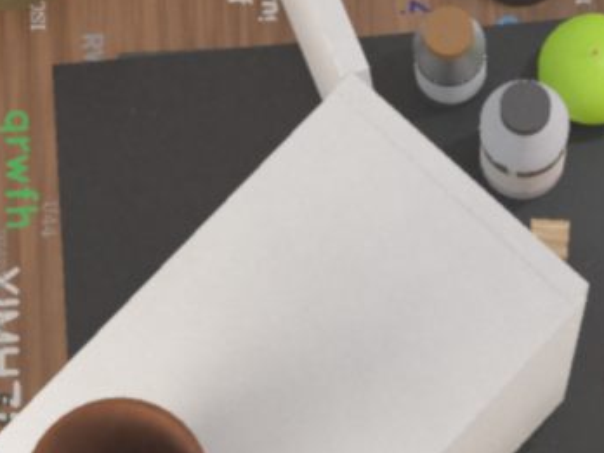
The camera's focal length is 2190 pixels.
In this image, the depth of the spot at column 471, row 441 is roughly 1087 mm.
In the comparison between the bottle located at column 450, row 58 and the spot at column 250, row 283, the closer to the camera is the spot at column 250, row 283.
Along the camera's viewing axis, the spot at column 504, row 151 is 1287 mm out.
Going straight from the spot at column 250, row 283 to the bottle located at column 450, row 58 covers 312 mm.
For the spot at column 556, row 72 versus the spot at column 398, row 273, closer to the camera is the spot at column 398, row 273.
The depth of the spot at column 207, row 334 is 1039 mm.
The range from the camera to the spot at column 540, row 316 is 1028 mm.
